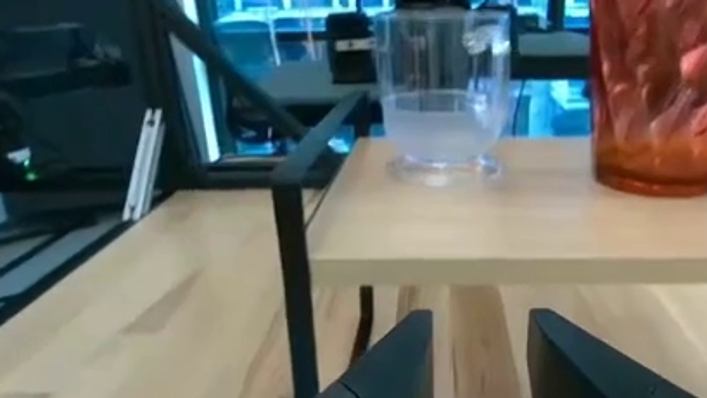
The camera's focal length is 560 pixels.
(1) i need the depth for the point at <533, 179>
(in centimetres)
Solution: Roughly 29.3 cm from the viewpoint.
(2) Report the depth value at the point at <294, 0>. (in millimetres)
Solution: Its depth is about 3712 mm.
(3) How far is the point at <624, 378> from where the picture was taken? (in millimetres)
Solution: Around 69 mm.
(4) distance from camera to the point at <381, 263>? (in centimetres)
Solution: About 21.2 cm from the camera.
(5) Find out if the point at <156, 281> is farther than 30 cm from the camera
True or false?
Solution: True
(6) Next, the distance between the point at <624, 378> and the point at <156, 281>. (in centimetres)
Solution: Estimated: 52.7 cm.
